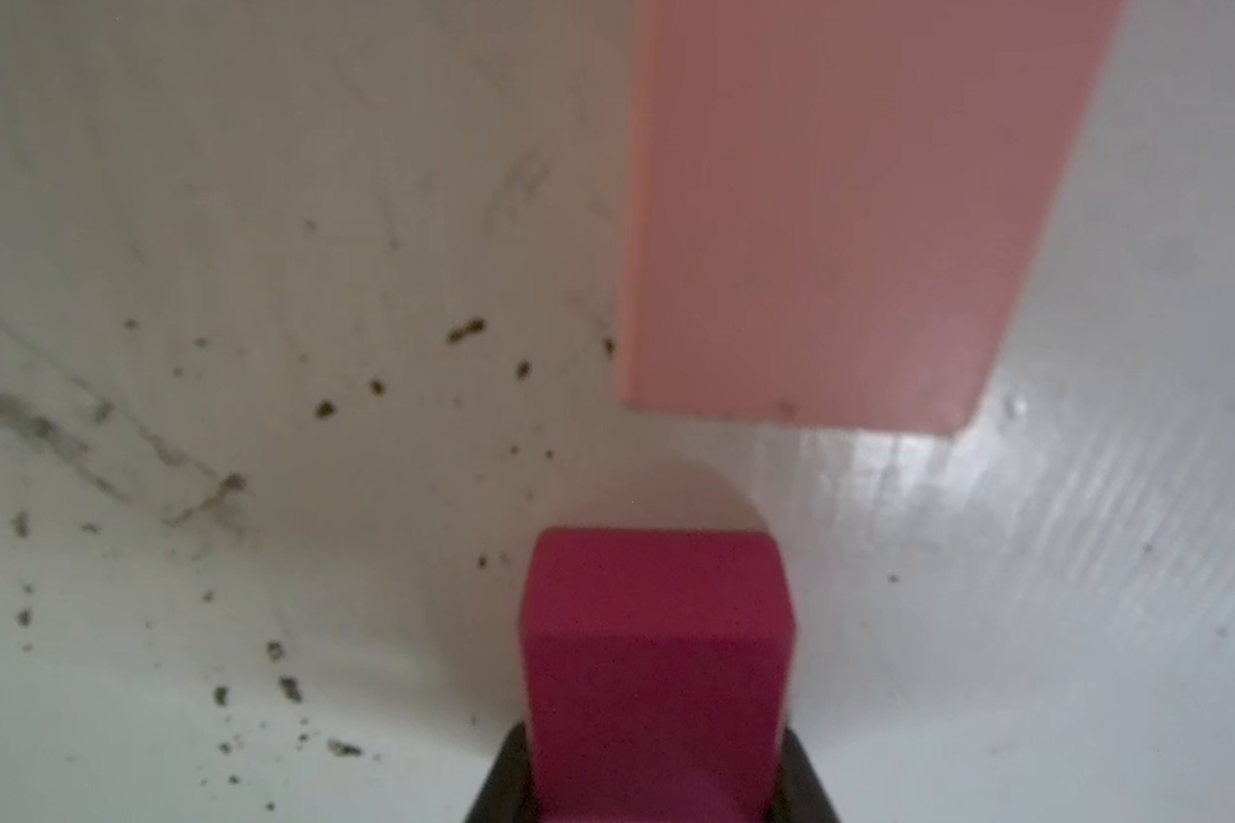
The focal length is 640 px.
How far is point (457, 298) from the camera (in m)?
0.06
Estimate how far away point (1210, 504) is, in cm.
7.3
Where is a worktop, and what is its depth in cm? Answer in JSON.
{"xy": [32, 822], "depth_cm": 10.9}
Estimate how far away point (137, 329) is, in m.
0.07
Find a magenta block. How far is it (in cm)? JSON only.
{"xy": [658, 619], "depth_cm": 6.7}
